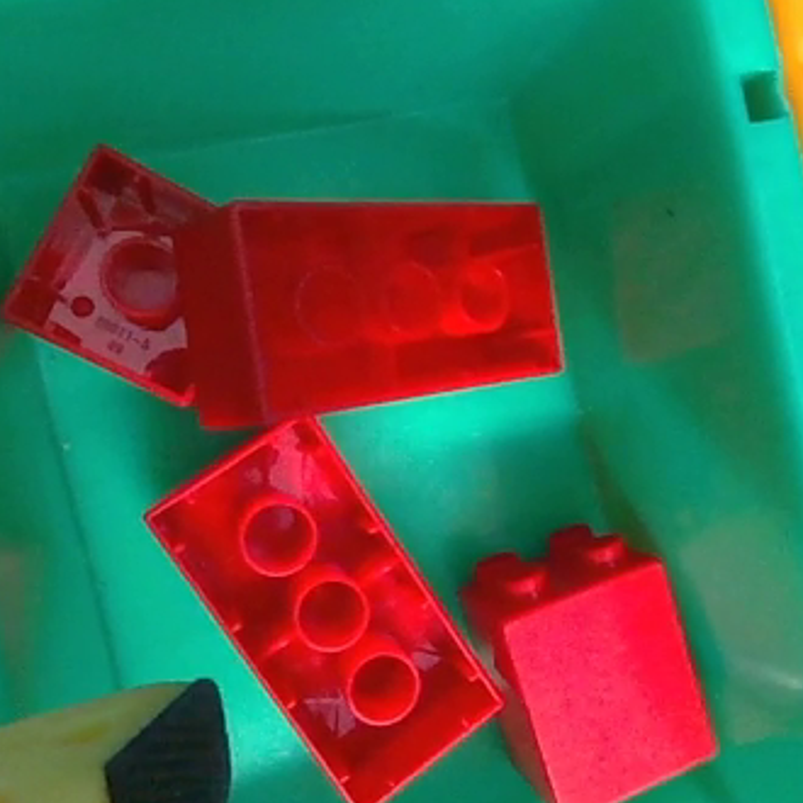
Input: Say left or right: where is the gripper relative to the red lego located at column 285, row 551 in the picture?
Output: right
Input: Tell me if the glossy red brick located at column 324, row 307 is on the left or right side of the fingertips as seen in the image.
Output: left
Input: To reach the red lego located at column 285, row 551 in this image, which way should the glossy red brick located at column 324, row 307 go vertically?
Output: down
